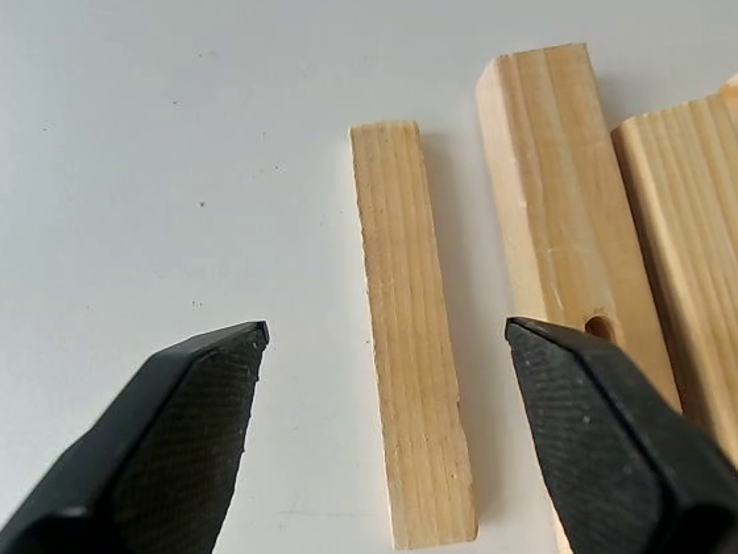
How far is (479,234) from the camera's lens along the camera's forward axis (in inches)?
5.54

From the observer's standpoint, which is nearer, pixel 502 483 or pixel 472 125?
pixel 502 483

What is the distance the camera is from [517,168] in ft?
0.426

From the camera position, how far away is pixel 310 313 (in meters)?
0.132

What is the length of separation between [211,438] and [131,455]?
0.064 ft

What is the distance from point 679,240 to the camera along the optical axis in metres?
0.123

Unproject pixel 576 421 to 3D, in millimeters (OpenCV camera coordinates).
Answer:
(35, 24, 66)

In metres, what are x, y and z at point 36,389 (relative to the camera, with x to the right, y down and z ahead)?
(-0.104, 0.035, 0.125)

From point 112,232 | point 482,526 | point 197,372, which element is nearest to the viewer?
point 197,372

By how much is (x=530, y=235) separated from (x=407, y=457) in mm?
77

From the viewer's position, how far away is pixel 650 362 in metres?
0.112

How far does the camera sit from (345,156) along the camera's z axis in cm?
14.8

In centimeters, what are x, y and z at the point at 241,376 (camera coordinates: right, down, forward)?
(-2.8, 2.2, 8.6)

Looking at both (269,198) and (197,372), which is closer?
(197,372)

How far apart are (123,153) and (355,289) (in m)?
0.096

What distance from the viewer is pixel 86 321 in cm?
13.2

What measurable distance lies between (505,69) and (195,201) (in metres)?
0.115

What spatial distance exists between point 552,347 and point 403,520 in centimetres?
7.1

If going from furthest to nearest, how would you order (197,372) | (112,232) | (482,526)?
(112,232) > (482,526) > (197,372)

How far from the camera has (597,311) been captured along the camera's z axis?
0.116 metres

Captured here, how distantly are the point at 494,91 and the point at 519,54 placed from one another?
0.048ft

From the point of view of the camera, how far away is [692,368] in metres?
0.115
